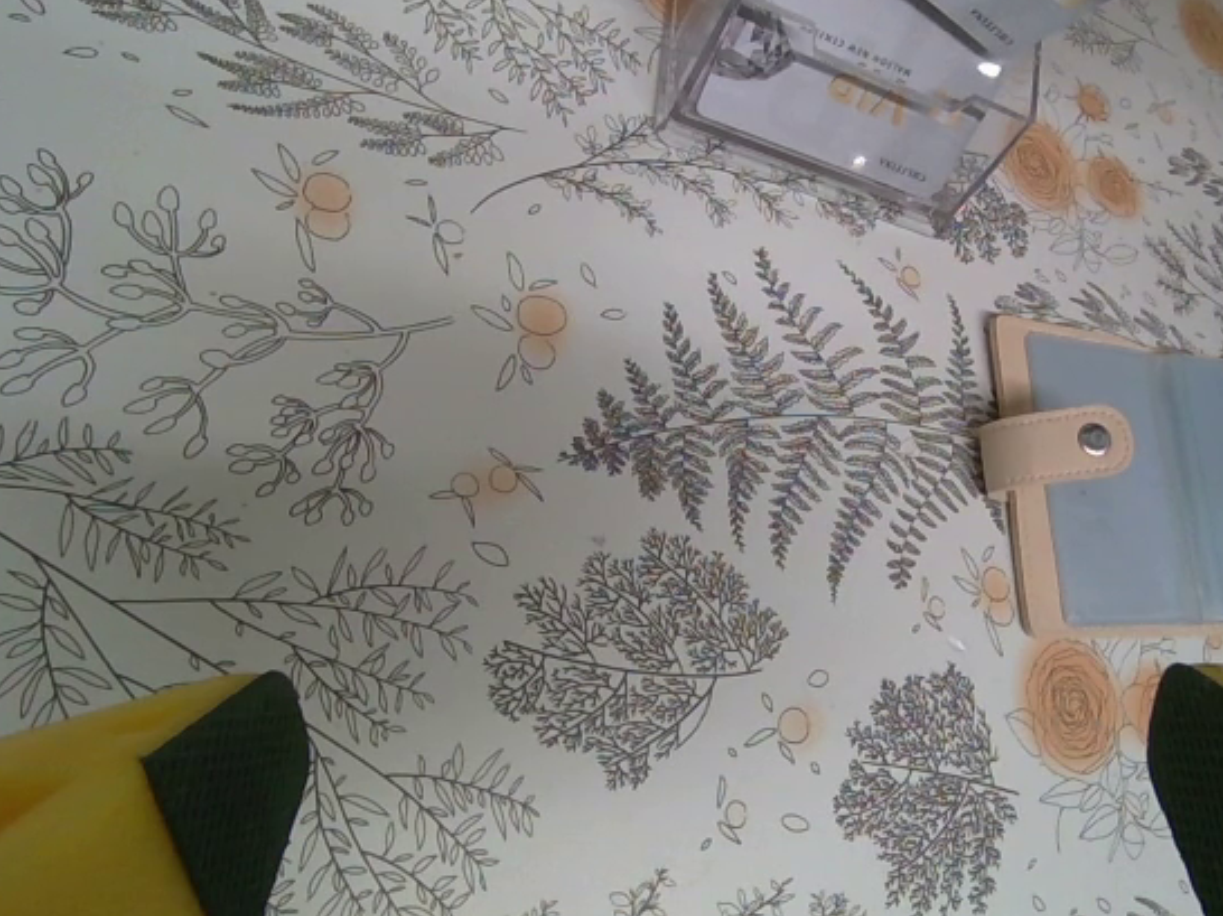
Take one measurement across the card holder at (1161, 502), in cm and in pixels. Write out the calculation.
True size ≈ 9.7 cm
Opposite edges: (1159, 353), (1162, 635)
Apparent size = √((1162 − 1159)² + (635 − 353)²) = 282 px
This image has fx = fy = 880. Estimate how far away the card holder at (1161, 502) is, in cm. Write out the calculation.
Depth = focal length × true size / apparent size = 880 × 9.7 / 282 = 30.3 cm
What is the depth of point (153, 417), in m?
0.176
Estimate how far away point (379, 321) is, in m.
0.203
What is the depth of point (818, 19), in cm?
24.3
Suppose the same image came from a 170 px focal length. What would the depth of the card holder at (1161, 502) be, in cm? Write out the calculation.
Depth = focal length × true size / apparent size = 170 × 9.7 / 282 = 5.8 cm
